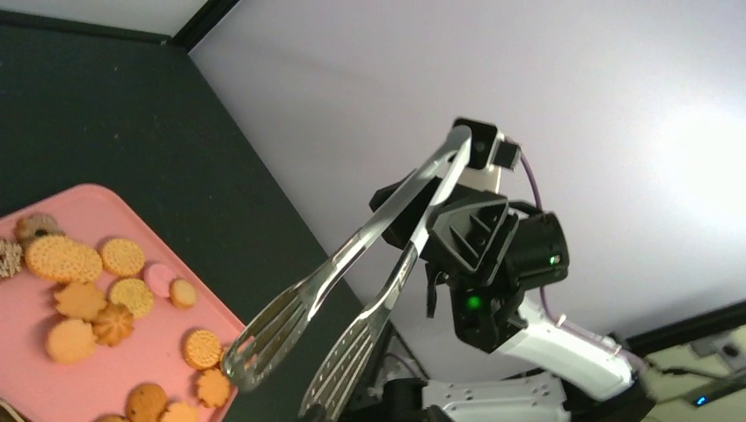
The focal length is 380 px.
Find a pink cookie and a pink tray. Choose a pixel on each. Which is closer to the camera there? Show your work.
Pink cookie: pixel (159, 276), depth ≈ 46.6 cm
Pink tray: pixel (58, 393), depth ≈ 34.1 cm
Depths: 34.1 < 46.6
Closer: pink tray
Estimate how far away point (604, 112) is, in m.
0.67
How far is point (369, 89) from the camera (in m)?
0.75
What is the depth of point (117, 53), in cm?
59.6
